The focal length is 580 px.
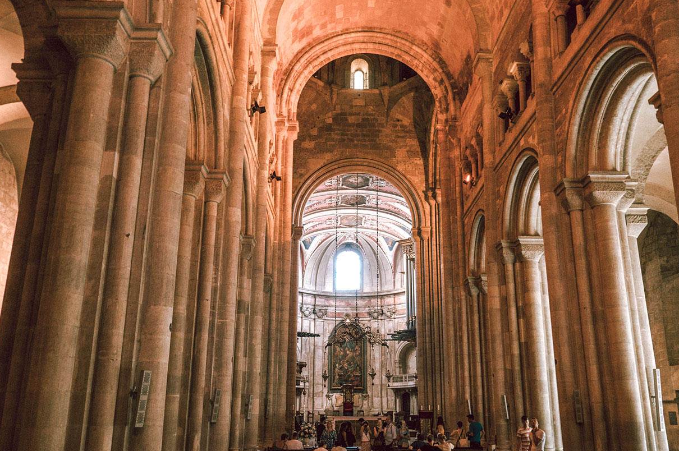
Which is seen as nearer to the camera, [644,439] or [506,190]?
[644,439]

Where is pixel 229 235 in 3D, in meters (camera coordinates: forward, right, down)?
(12.47, -2.34, 0.21)

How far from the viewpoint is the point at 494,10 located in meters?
17.6

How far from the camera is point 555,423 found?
14213mm

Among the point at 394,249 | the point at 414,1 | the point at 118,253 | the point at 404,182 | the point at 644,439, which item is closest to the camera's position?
the point at 118,253

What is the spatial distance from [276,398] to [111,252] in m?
15.4

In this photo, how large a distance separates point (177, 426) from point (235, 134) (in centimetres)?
631

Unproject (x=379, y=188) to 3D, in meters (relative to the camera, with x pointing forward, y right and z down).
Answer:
(36.97, 2.55, -2.34)

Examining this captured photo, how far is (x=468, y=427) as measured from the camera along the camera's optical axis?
1740 centimetres

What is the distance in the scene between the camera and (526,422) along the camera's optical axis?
12.3 metres

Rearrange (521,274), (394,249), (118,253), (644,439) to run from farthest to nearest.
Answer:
(394,249) > (521,274) > (644,439) > (118,253)

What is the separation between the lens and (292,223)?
28405 millimetres

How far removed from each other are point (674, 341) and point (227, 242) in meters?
14.8

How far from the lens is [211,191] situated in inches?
461

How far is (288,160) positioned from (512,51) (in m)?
10.3

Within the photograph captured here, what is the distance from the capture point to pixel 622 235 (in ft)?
36.4

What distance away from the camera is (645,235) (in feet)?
64.9

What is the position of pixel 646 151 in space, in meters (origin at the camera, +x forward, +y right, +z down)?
(12.80, 6.88, -1.67)

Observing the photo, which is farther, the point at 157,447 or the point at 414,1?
the point at 414,1

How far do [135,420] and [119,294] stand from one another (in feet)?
4.97

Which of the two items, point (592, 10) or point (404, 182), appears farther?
point (404, 182)

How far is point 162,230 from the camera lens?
7.70 meters

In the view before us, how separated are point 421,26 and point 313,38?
4.30 meters
